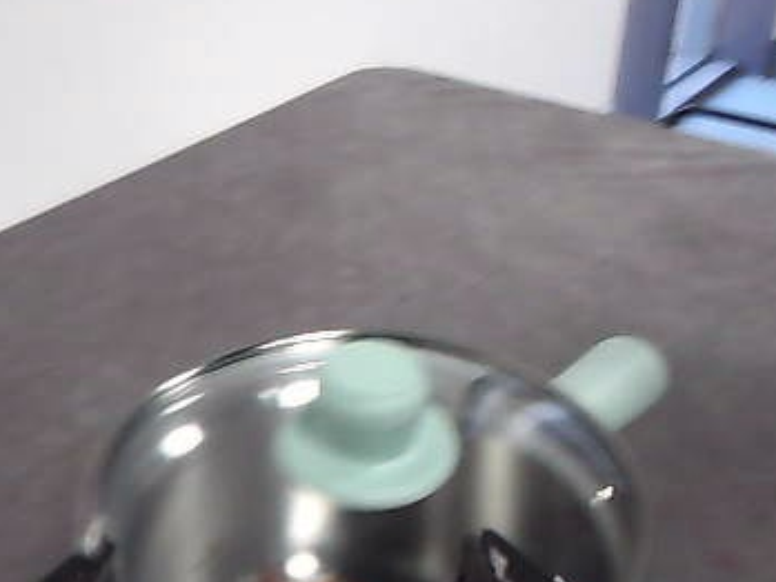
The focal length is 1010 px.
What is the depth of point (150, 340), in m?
0.617
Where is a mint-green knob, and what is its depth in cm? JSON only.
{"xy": [372, 445], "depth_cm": 27.0}
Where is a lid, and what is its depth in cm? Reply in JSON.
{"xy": [299, 485], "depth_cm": 27.8}
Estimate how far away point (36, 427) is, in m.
0.550
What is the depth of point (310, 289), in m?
0.664
